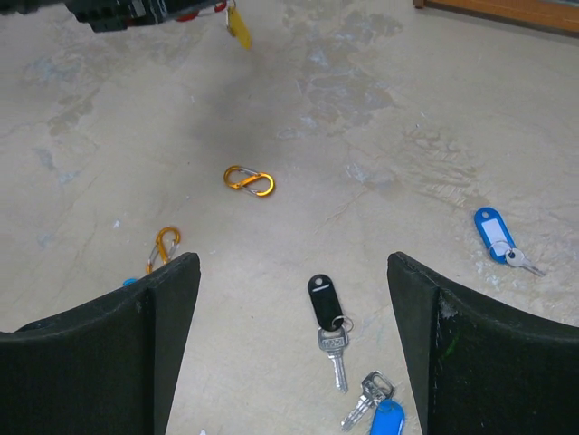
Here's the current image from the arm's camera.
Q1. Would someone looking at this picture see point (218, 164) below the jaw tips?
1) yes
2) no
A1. 2

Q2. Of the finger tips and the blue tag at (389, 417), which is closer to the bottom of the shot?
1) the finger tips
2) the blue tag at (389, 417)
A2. 2

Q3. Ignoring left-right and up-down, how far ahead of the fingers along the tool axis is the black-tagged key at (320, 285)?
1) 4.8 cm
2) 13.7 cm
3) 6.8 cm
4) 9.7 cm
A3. 3

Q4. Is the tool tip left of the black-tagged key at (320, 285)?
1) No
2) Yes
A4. 2

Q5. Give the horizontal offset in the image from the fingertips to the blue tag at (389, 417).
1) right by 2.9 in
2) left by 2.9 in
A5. 1

